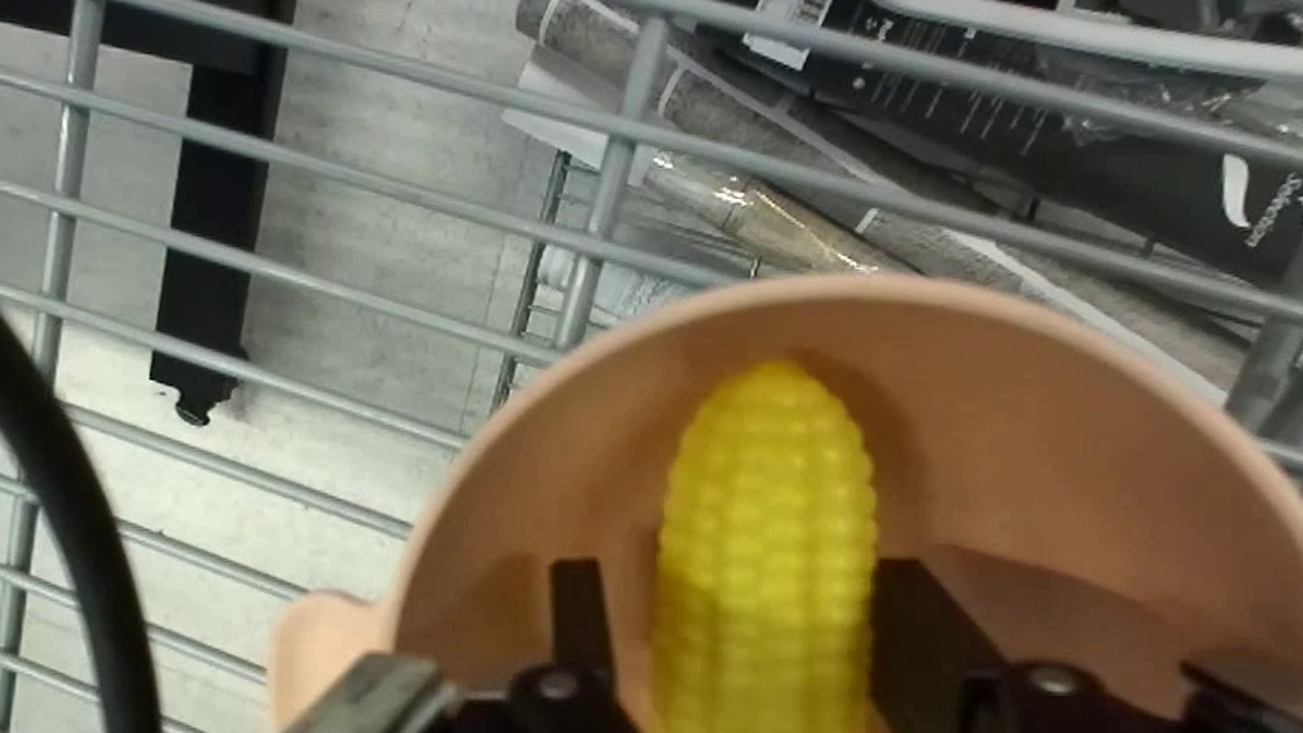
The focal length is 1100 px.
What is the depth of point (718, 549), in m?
0.159
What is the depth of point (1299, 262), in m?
0.177
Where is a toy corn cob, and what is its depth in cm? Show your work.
Position in the image: (766, 560)
Endpoints: (655, 608), (867, 618)
Apparent span = √((867 − 655)² + (618 − 608)²) = 212 px
Physical span ≈ 3.1 cm
Distance from the camera = focal length × physical span ÷ apparent span = 1100 × 3.1 ÷ 212 = 16.1 cm
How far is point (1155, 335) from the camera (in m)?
0.614
